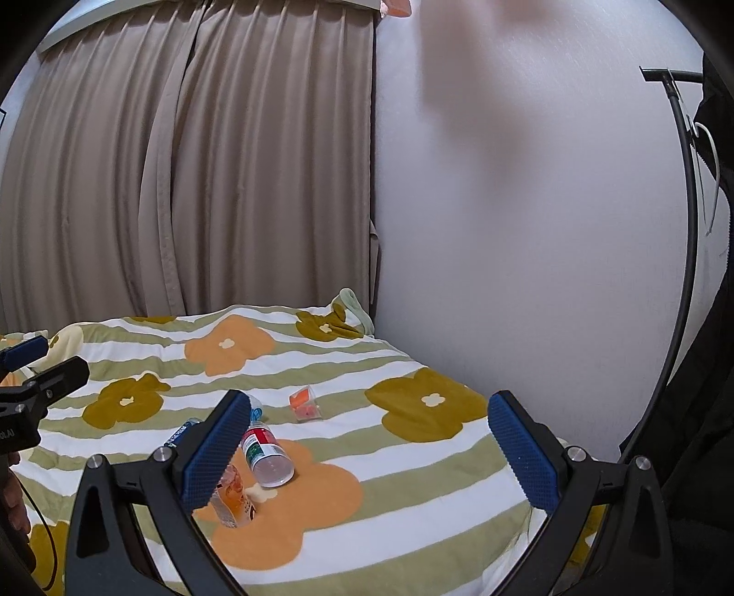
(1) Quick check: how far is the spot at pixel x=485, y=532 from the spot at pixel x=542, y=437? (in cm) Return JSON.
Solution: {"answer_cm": 31.5}
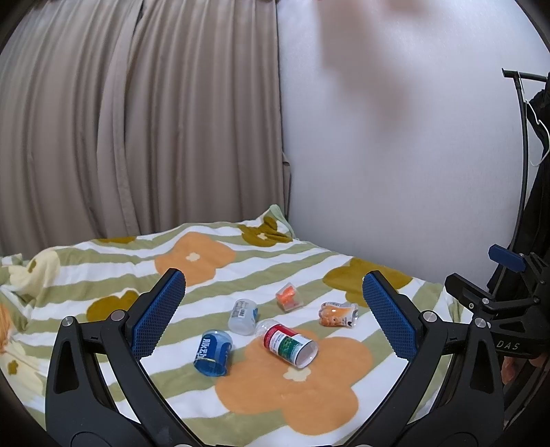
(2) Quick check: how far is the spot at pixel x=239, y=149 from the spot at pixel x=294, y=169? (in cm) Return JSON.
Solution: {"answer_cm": 31.0}
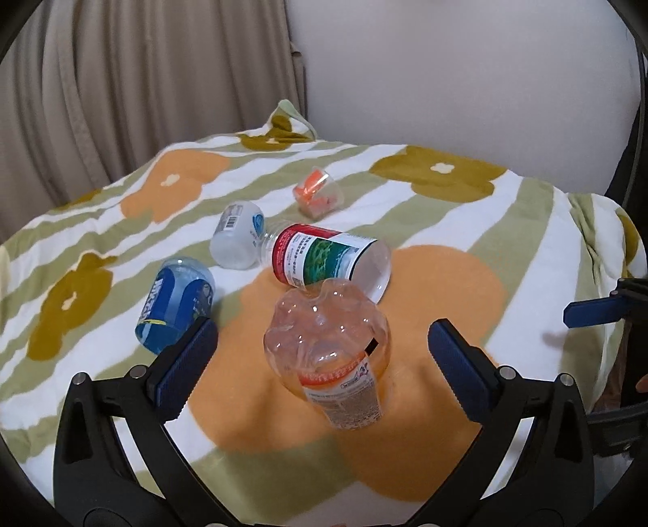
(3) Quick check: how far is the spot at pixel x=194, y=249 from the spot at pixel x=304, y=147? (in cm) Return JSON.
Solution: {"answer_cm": 46.3}
